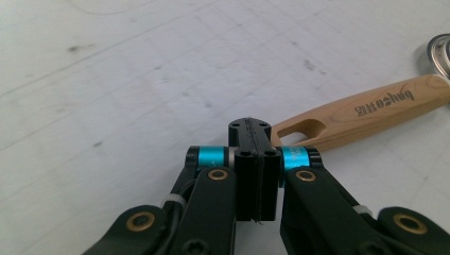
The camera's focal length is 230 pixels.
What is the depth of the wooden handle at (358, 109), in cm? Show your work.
Actual size ≈ 2.2 cm
Edges: (354, 95), (368, 135)
Size in the image = sqrt((368 - 354)^2 + (135 - 95)^2) = 42 px
Depth = focal length * actual size / size in the image = 230 * 2.2 / 42 = 12.0 cm
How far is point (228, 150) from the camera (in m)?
0.082
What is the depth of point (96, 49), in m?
0.142
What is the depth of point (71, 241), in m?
0.093
